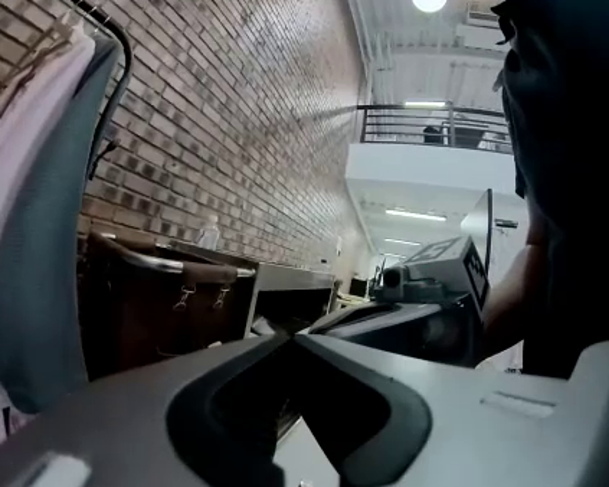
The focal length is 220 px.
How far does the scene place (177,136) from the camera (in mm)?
712

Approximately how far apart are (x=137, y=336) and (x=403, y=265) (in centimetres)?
47.1

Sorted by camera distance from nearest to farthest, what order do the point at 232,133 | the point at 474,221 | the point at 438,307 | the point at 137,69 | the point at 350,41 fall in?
the point at 438,307, the point at 137,69, the point at 232,133, the point at 474,221, the point at 350,41

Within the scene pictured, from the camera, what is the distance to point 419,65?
3.510 meters

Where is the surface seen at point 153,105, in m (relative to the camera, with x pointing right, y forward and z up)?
(-0.532, 0.583, 0.487)

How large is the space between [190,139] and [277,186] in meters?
0.764

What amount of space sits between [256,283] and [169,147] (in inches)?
24.37

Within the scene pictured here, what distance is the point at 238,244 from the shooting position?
3.927ft

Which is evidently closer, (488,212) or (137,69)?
(137,69)

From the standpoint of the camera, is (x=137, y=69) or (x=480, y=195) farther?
(x=480, y=195)

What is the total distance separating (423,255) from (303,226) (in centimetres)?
183.3

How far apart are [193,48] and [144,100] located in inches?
13.74

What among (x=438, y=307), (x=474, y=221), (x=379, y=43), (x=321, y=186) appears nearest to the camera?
(x=438, y=307)

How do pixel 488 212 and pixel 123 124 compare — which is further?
pixel 488 212

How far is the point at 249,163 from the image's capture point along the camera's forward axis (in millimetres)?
1160

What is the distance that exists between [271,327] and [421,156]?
3.088 metres

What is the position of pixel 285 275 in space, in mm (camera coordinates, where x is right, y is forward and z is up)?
(-61, 713, -108)

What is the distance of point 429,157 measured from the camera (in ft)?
9.065

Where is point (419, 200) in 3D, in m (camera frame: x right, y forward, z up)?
(1.948, 3.424, 0.698)

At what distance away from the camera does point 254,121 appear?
111.3cm

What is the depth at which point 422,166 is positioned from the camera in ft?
9.148

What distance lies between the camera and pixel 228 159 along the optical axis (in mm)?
998

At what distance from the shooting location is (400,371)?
0.059 meters
